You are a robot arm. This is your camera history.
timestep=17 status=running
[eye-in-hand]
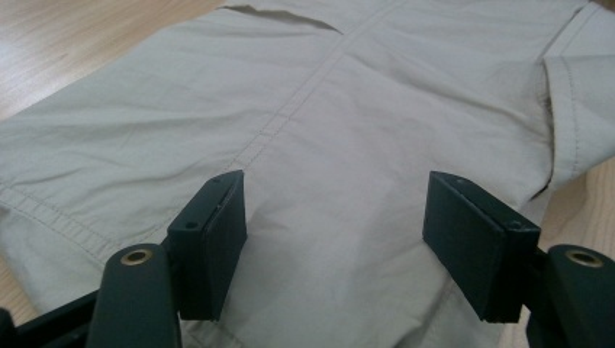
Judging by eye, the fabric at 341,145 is 13.0cm from the camera.
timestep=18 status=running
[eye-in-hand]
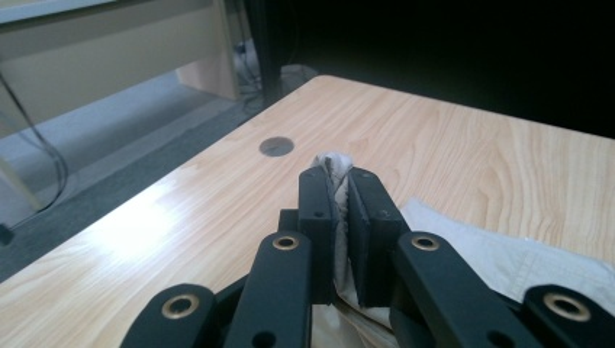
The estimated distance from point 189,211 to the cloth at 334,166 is 27.1cm.
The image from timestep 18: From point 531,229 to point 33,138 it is 165.0cm.
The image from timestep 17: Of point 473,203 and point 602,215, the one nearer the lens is point 473,203.
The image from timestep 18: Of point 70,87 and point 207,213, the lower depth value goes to point 207,213.
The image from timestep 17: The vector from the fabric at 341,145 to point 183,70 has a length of 9.5cm.
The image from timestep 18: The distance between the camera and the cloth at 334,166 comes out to 13.1cm.
